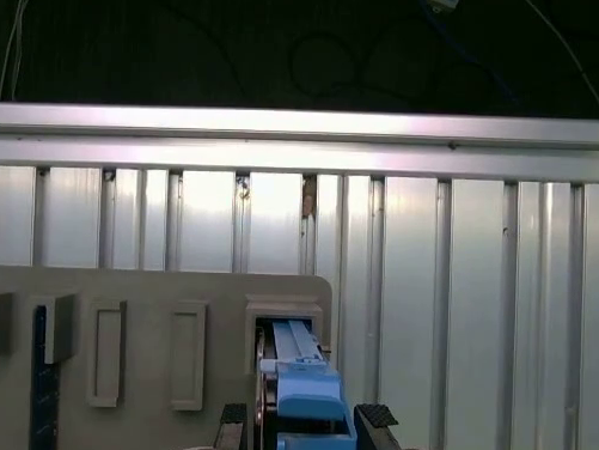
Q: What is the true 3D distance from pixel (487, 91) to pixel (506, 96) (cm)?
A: Around 4.8 centimeters.
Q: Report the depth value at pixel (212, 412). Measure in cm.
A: 26.4 centimeters from the camera.
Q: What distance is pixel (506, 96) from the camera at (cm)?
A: 116.5 centimeters from the camera.
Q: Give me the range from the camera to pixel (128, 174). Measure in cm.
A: Somewhere near 27.9 centimeters.
